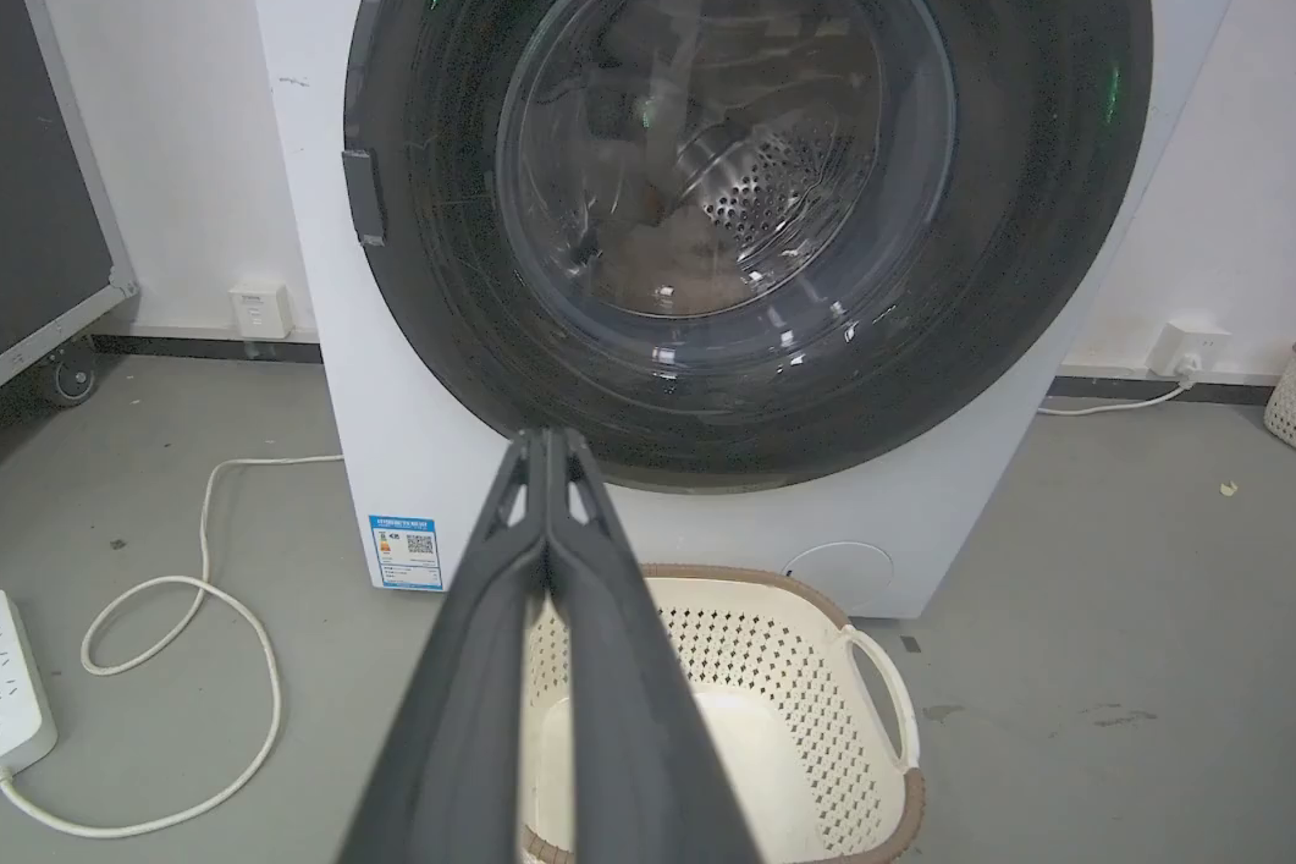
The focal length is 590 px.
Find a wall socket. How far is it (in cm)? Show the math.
Position in the image: (1191, 342)
Endpoints: (1173, 376), (1203, 321)
Size in pixels = √((1203 − 1173)² + (376 − 321)²) = 63 px
Physical size ≈ 10.1 cm
Depth = focal length × physical size ÷ size in pixels = 590 × 10.1 ÷ 63 = 94.6 cm
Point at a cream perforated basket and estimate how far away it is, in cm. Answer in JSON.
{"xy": [828, 786], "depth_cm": 48.3}
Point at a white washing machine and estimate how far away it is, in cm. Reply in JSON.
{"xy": [713, 218], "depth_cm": 45.6}
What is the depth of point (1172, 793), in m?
0.52
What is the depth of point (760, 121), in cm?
41.4
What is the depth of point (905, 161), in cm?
40.7
